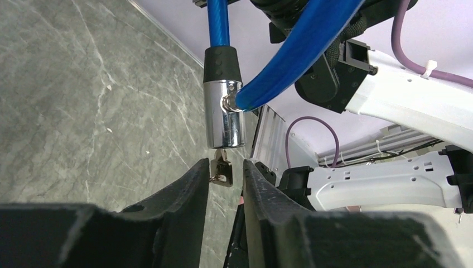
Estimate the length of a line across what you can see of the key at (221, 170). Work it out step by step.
Physical span: about 2.2 cm
Edges: (221, 149), (221, 185)
Span in pixels = 185 - 149 = 36 px
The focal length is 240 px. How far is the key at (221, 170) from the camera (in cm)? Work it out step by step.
Depth = focal length * physical span / span in pixels = 240 * 2.2 / 36 = 14.7 cm
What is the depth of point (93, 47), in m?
0.396
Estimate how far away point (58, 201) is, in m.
0.296
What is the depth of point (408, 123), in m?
0.259
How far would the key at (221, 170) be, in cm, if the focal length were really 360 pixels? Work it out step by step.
Depth = focal length * physical span / span in pixels = 360 * 2.2 / 36 = 22.0 cm
